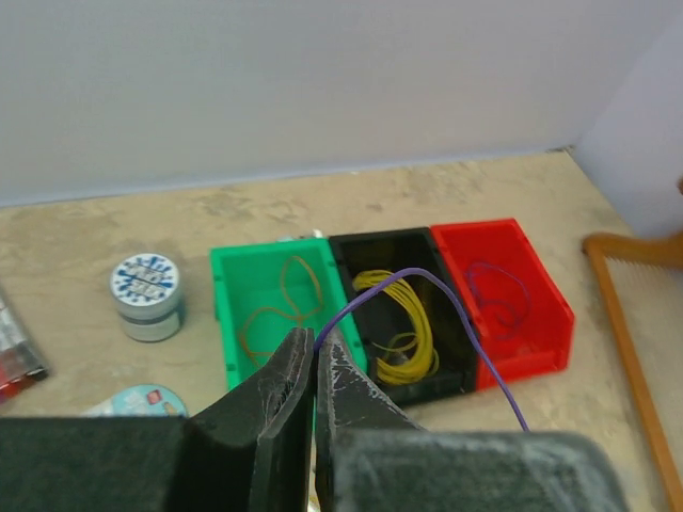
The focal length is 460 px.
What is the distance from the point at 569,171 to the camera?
77.2 cm

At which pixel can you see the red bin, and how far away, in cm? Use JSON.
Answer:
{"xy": [551, 305], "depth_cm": 50.7}

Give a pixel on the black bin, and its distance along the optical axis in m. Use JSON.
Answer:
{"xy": [340, 249], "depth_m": 0.487}

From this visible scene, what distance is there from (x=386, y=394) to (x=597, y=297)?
36.4cm

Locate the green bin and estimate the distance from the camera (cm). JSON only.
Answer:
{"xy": [226, 319], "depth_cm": 40.4}

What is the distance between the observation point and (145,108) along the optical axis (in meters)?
0.49

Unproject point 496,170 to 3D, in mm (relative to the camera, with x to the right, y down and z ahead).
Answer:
(248, -137, 732)

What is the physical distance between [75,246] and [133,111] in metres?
0.16

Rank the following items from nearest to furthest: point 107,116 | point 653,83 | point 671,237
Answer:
point 107,116, point 671,237, point 653,83

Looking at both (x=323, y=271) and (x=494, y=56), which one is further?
(x=494, y=56)

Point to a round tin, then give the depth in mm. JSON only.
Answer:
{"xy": [139, 401], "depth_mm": 421}

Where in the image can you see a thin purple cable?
(413, 271)

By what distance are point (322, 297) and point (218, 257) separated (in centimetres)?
11.4

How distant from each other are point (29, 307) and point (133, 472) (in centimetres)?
52.0

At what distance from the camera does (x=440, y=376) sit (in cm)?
48.7

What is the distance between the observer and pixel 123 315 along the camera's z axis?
41.9 cm

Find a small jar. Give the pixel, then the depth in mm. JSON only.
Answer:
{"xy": [146, 293], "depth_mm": 413}

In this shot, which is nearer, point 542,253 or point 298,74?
point 298,74

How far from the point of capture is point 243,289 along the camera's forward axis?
0.49 metres

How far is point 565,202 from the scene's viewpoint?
0.72 meters

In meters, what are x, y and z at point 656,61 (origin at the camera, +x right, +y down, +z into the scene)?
(0.471, -0.291, 0.680)

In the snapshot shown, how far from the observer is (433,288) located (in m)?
0.51

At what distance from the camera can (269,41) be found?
47.1 centimetres
